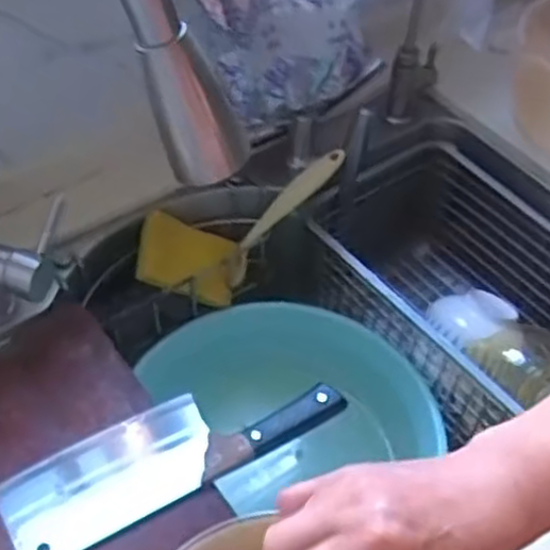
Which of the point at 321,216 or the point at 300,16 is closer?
the point at 300,16

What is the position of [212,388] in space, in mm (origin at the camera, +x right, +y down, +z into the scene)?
(-70, 127, 828)

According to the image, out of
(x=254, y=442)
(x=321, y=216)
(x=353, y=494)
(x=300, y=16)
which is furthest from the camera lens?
(x=321, y=216)

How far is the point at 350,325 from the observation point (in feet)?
2.647

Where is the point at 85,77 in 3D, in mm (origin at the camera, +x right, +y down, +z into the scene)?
(-187, -192, 757)

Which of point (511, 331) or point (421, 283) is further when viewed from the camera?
point (421, 283)

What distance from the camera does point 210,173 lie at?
19.56 inches

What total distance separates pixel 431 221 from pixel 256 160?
0.259 metres

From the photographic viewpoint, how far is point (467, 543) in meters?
0.334

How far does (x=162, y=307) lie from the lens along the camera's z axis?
0.776 meters

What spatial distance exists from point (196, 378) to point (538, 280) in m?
0.400

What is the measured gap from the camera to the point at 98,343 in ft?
2.245

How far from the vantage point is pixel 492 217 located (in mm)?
910

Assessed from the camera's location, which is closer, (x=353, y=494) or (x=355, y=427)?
(x=353, y=494)

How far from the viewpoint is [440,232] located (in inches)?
38.36

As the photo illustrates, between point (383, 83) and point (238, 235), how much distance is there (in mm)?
241

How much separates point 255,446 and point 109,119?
1.264 ft

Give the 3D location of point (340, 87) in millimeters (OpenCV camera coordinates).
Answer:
(69, -198, 843)

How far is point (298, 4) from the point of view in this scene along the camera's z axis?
29.18 inches

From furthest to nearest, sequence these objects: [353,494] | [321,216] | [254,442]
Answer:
[321,216], [254,442], [353,494]

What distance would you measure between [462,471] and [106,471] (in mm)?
332

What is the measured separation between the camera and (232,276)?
0.836 m

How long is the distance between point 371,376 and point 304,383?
0.075 meters
